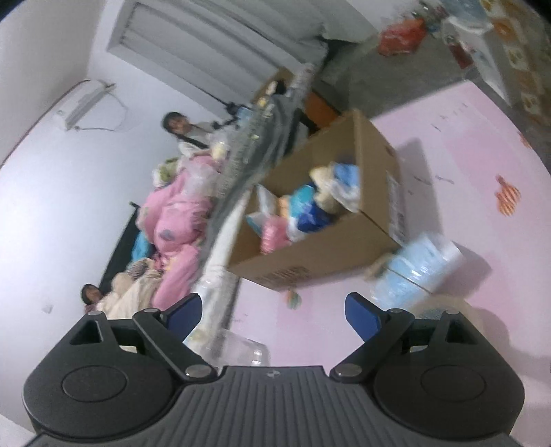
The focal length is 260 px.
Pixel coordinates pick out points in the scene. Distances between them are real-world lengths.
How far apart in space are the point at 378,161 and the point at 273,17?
9.053ft

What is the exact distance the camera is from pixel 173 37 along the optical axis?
7.095 feet

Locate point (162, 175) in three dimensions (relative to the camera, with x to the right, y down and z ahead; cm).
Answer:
(-53.3, -28.5, 111.2)

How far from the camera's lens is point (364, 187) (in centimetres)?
26.8

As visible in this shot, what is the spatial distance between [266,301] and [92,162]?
109.02 inches

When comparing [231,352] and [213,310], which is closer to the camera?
[231,352]

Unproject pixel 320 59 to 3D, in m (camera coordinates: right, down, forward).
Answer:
(0.521, -2.000, 2.388)

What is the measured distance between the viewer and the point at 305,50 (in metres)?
2.31

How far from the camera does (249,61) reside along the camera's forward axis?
241.8 centimetres

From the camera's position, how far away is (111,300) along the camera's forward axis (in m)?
0.84

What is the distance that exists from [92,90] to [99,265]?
2.18 metres

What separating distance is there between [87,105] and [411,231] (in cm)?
347.0

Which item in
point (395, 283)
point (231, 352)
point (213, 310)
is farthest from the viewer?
point (213, 310)

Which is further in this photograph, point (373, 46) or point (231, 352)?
point (373, 46)

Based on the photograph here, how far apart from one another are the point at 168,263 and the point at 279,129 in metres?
0.69

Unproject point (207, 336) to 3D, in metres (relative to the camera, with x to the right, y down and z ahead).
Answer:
(-0.158, 0.240, 0.561)

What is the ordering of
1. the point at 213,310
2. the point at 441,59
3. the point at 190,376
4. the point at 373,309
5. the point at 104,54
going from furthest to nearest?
the point at 104,54 → the point at 441,59 → the point at 213,310 → the point at 373,309 → the point at 190,376

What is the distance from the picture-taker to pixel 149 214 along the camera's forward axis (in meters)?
1.08

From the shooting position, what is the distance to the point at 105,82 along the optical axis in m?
2.37

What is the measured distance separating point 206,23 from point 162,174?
222.3cm

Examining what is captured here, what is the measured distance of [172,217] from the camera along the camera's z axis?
0.91 metres

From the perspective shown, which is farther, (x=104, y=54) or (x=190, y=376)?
(x=104, y=54)

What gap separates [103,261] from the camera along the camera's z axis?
6.824 ft
